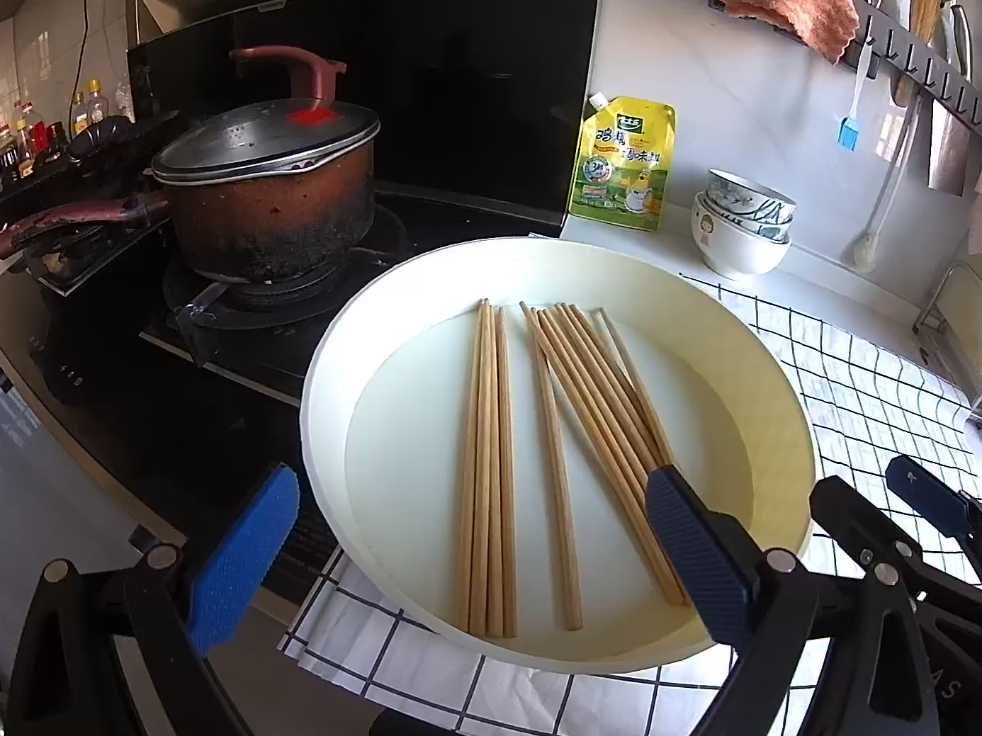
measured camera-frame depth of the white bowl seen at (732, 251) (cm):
43.1
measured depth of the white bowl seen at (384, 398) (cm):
26.9
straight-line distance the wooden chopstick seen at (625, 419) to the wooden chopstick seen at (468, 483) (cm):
11.0
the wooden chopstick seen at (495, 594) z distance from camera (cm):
17.9
